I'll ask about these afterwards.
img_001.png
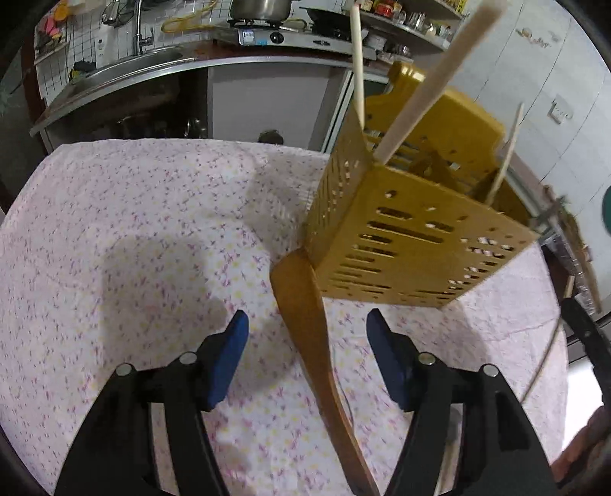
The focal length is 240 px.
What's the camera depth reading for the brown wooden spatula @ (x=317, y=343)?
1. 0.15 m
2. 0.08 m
1
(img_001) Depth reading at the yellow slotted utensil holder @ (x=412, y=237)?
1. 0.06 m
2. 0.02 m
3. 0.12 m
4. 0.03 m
3
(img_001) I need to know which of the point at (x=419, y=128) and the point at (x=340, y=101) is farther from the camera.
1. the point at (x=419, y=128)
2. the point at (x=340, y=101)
2
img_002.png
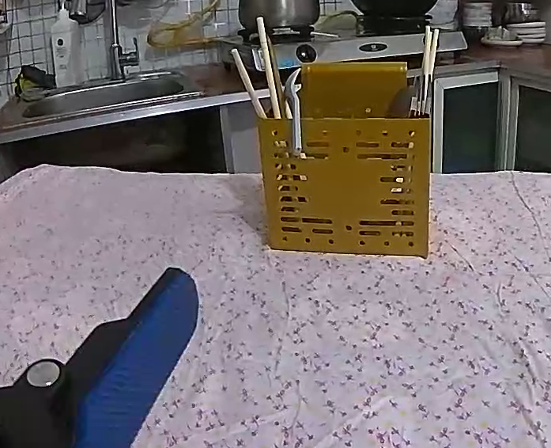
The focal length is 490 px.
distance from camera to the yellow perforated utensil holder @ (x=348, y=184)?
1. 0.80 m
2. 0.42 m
2
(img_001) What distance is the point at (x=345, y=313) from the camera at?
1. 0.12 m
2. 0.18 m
2
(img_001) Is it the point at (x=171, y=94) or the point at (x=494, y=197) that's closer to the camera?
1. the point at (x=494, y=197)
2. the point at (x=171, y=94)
1
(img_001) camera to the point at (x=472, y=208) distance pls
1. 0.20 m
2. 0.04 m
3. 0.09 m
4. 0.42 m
3
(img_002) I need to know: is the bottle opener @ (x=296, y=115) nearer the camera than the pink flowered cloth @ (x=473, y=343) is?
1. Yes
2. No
2
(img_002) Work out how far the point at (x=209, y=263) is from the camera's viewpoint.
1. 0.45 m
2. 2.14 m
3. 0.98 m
1
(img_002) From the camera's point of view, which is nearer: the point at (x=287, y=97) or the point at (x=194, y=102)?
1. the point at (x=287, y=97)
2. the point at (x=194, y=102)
1
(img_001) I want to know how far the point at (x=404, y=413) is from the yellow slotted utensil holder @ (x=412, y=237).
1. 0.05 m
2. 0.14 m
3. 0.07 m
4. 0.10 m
2
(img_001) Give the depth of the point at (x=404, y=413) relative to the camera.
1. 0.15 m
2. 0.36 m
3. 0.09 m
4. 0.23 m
1
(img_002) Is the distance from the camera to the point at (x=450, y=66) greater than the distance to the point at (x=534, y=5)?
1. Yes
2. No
2
